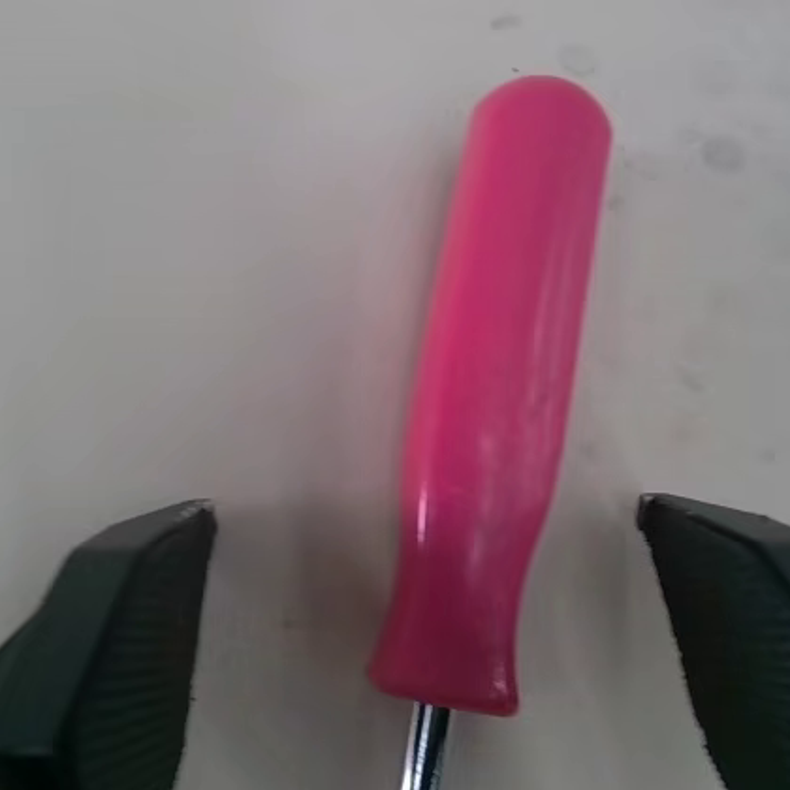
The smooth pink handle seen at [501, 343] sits 0.09 m from the camera.
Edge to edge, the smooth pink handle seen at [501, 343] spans 0.02 m.
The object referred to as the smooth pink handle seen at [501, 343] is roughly 0.09 m long.
